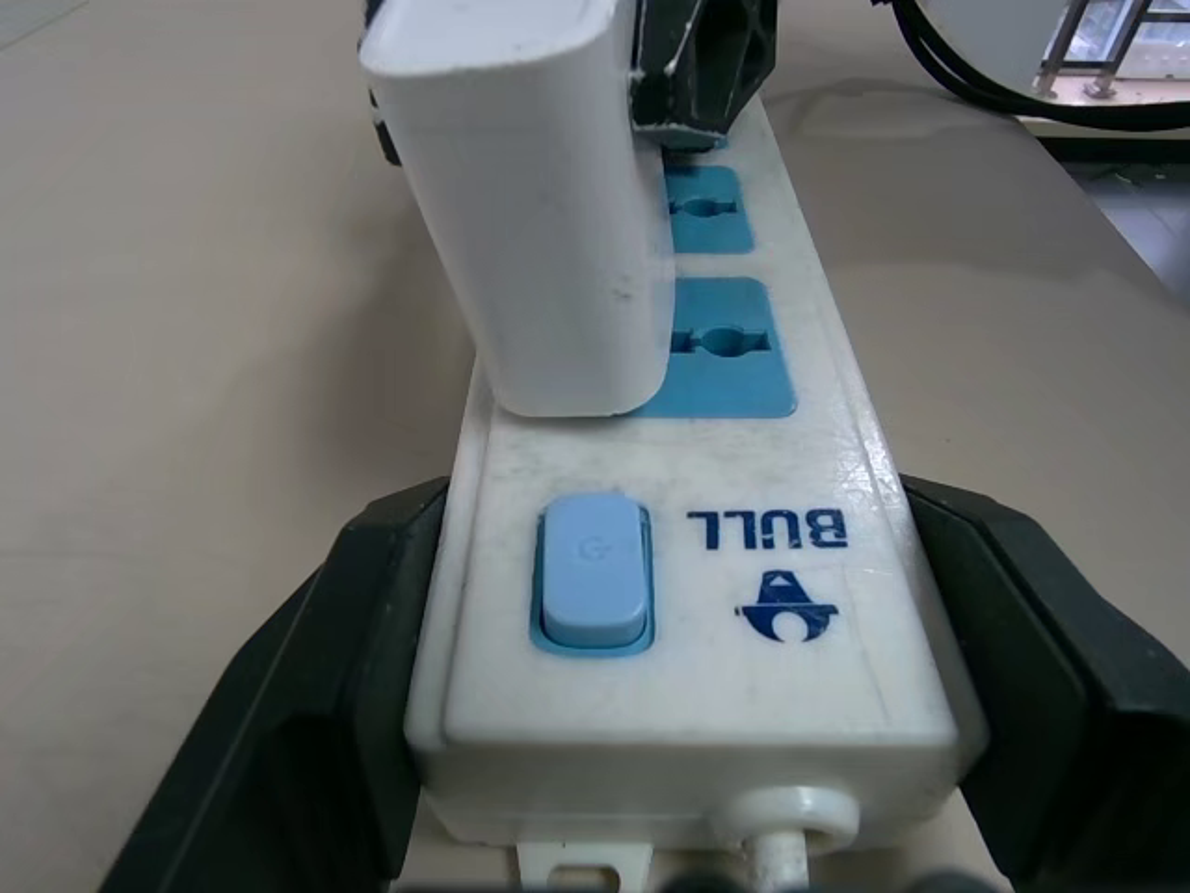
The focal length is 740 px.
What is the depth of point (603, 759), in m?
0.07
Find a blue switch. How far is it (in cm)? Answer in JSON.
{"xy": [592, 599], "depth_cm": 7.7}
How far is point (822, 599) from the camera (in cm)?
8.0
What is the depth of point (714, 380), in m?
0.10
